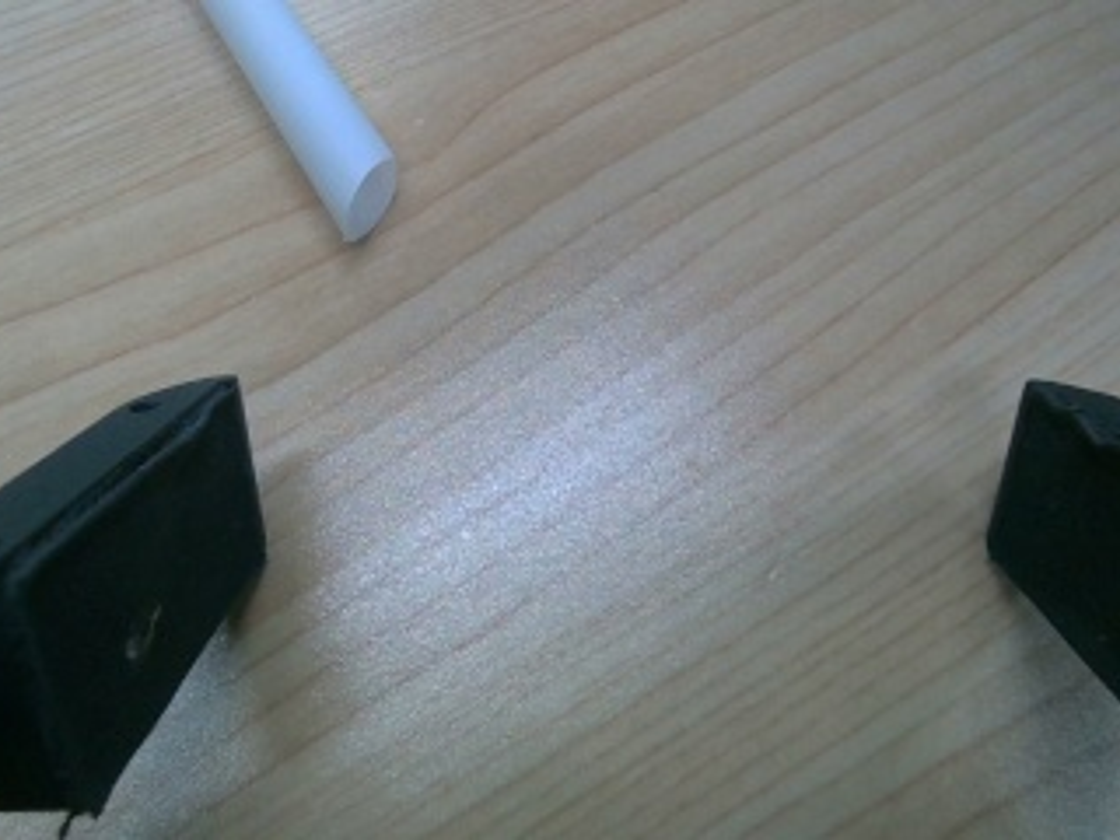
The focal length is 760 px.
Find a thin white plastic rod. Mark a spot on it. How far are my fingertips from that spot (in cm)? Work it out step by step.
Where the fingertips would meet: at (645, 433), depth ~ 11.2 cm
Thin white plastic rod: at (299, 106), depth ~ 11.3 cm
Forward = object depth - fingertip depth = 11.3 - 11.2 = 0.1 cm
Right of the fingertips ~ -5.2 cm
Down from the fingertips ~ -4.9 cm
Total distance = sqrt(forward**2 + right**2 + down**2) = sqrt(0.1**2 + (-5.2)**2 + (-4.9)**2) = 7.1 cm
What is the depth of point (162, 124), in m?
0.123
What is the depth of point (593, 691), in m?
0.091
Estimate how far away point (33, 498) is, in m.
0.061
